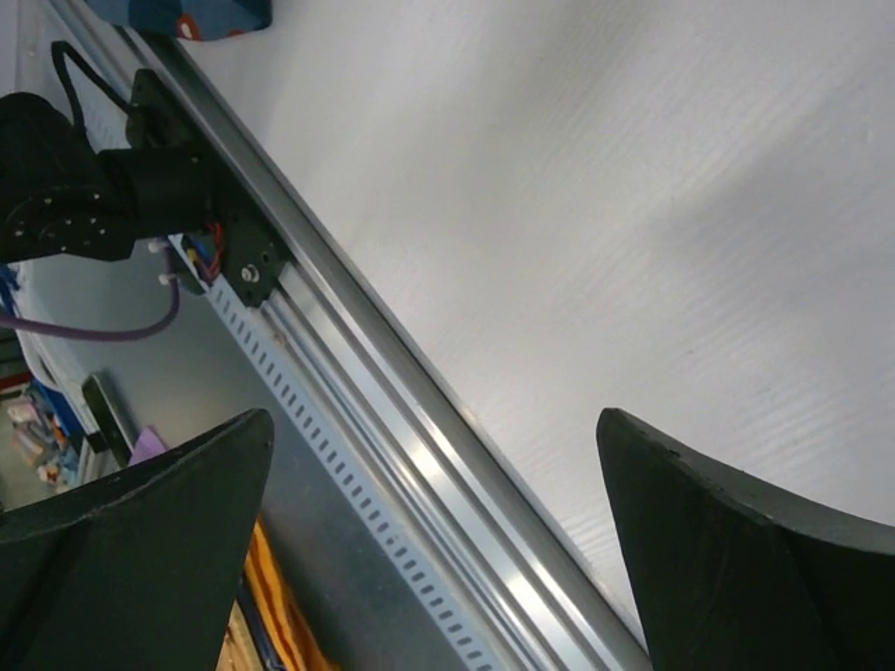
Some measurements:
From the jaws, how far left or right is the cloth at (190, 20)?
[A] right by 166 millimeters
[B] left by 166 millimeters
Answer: [B] left by 166 millimeters
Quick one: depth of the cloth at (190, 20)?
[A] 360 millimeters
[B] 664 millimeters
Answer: [A] 360 millimeters
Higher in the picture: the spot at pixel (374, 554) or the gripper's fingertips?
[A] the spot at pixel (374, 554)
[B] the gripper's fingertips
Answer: [B] the gripper's fingertips
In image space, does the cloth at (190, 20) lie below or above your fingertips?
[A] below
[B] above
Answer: [B] above
